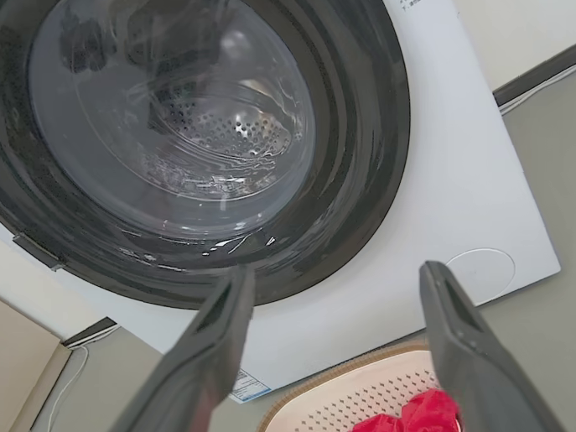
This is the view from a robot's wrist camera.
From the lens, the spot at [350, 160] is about 42 cm away.
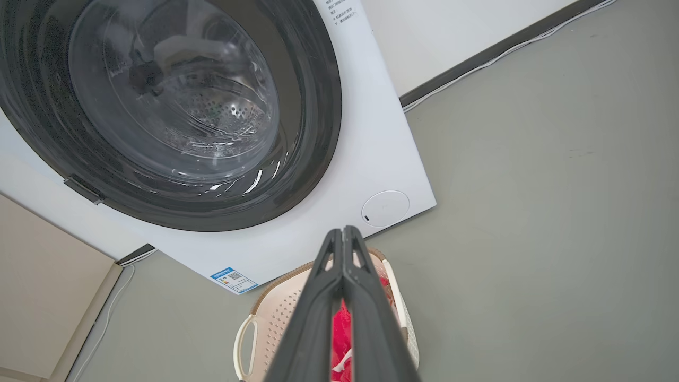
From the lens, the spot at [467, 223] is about 51 cm away.
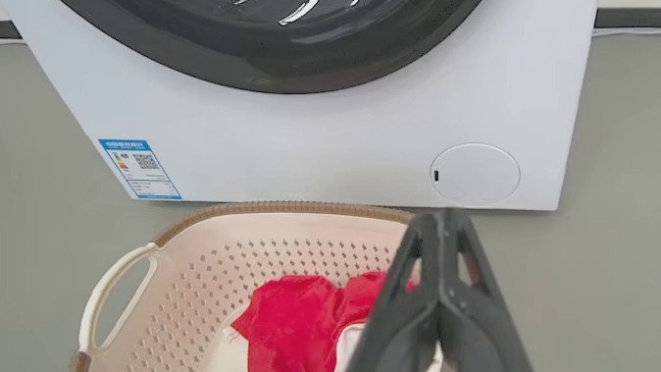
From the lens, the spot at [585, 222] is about 53 cm away.
